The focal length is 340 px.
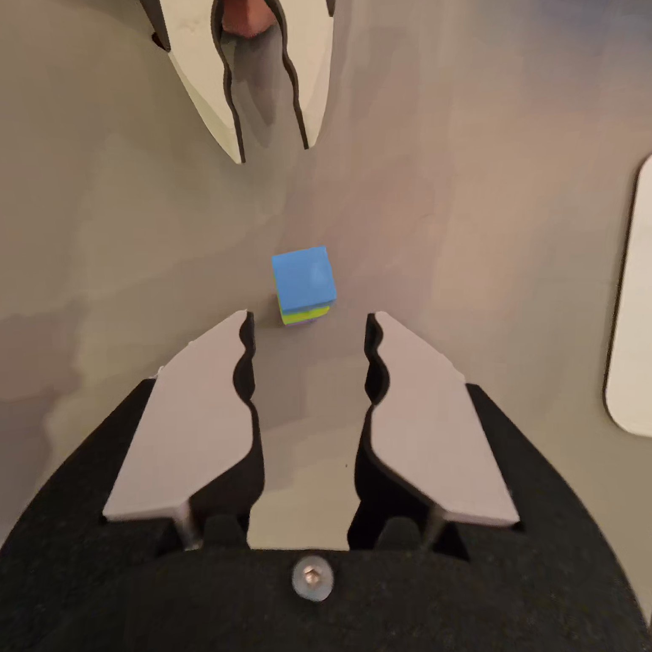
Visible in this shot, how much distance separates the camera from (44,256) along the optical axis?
23.0 centimetres

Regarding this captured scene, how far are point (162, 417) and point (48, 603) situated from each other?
37 millimetres

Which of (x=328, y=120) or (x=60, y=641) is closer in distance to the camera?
(x=60, y=641)

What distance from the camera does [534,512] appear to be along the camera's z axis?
0.205ft

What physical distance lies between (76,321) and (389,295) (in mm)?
224

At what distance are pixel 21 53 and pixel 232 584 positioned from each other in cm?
35.4

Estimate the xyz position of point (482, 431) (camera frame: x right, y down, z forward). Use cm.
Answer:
(3.5, 2.4, 7.8)

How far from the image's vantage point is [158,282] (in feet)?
0.784

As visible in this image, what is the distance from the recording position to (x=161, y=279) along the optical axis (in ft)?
0.785

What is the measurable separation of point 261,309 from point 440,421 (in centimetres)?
18.6

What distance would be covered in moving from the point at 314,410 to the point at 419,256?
14.0cm

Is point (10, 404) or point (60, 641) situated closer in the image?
point (60, 641)

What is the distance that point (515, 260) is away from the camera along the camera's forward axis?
274 mm

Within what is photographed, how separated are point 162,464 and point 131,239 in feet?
0.722

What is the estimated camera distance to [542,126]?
0.926ft

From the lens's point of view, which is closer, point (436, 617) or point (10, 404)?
point (436, 617)

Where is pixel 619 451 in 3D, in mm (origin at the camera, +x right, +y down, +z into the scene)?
(229, 100, 274)

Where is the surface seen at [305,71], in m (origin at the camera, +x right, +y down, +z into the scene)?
(-0.011, -0.128, 0.180)

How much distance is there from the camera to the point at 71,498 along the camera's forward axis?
59 millimetres

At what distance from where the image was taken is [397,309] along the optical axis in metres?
0.260

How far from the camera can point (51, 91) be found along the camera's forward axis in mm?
237
